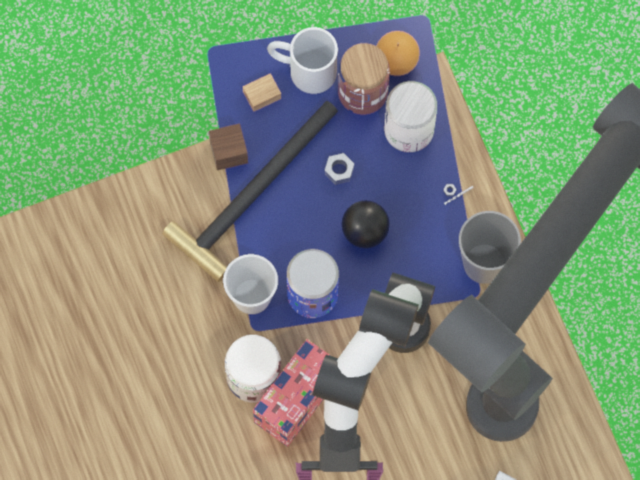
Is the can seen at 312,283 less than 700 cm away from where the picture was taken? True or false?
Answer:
true
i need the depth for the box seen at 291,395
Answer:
363 cm
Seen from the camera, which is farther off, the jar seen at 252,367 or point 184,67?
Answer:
point 184,67
